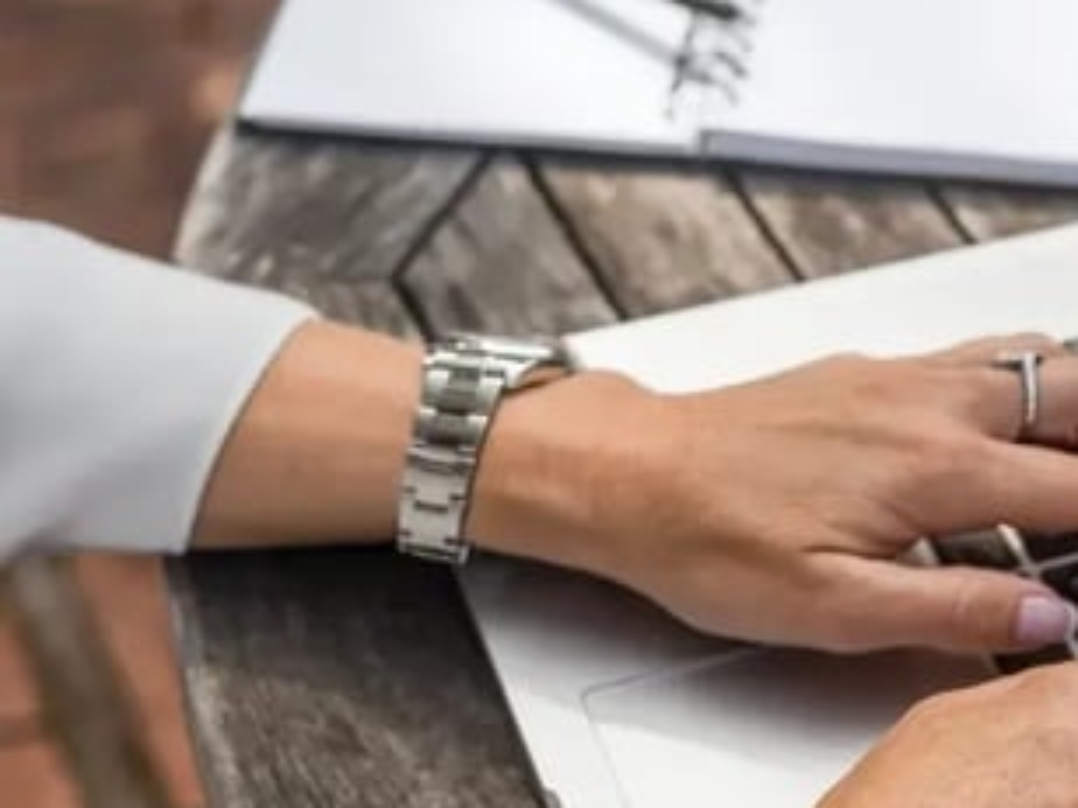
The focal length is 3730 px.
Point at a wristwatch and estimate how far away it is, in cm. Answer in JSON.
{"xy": [460, 431], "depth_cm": 106.6}
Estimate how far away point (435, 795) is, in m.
1.02
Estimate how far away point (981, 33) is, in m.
1.19
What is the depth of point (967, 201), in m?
1.16
